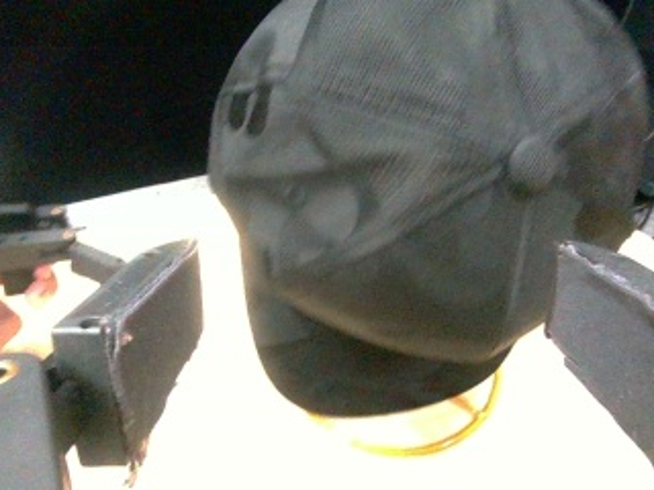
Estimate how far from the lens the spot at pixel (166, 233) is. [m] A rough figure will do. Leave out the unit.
0.43

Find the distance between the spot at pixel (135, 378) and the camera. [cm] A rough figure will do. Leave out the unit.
7

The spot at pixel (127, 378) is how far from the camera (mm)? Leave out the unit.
67

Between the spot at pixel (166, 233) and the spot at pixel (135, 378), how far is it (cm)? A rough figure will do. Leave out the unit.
39

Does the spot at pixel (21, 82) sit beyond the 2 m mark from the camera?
no

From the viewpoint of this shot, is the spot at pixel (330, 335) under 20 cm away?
no

